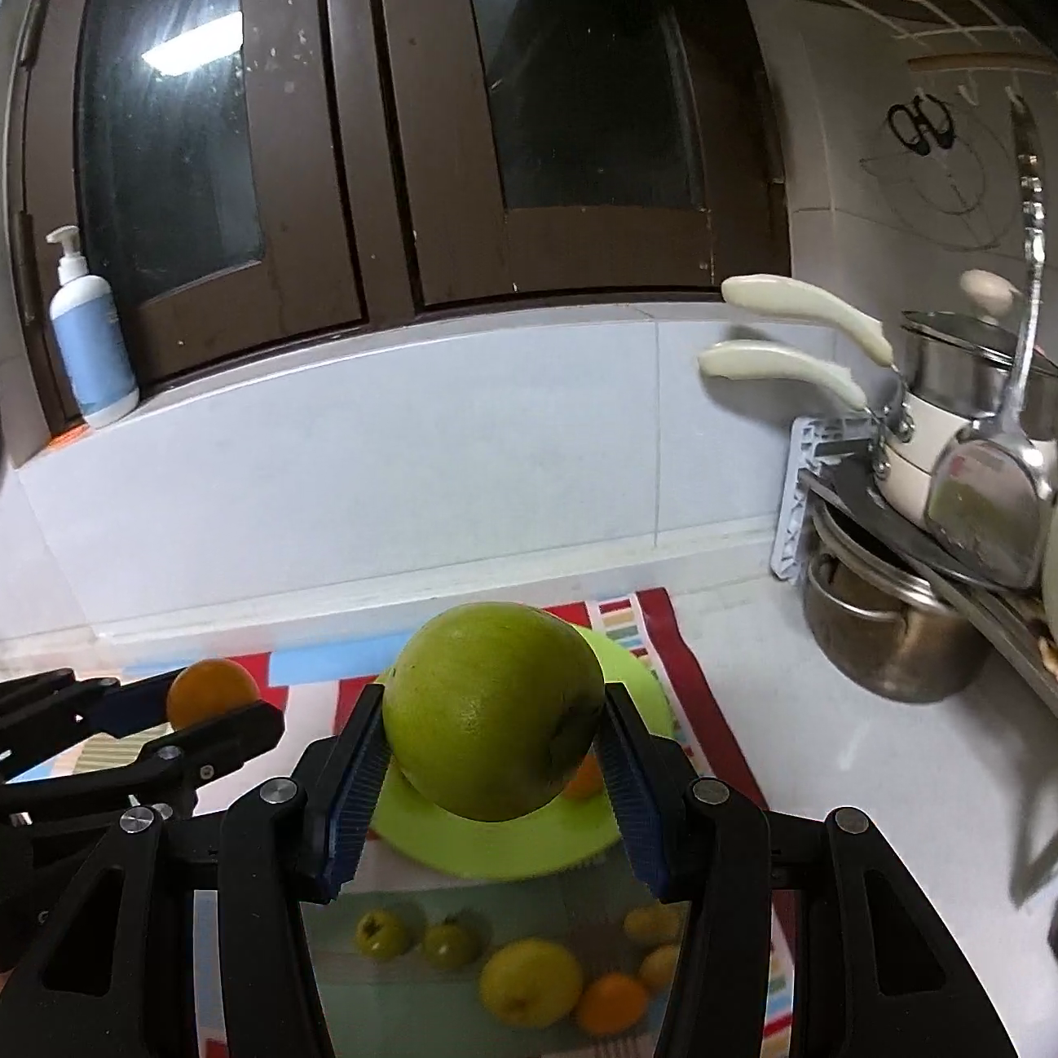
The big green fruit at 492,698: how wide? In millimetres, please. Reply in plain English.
The breadth of the big green fruit at 492,698 is about 44 millimetres.
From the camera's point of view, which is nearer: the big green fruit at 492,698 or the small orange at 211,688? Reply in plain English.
Between the big green fruit at 492,698 and the small orange at 211,688, the one that comes first in depth is the big green fruit.
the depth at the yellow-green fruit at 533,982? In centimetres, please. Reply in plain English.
From the lens, the yellow-green fruit at 533,982 is about 16.0 centimetres away.
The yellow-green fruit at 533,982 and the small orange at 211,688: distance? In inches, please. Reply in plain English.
Between the yellow-green fruit at 533,982 and the small orange at 211,688, the distance is 7.1 inches.
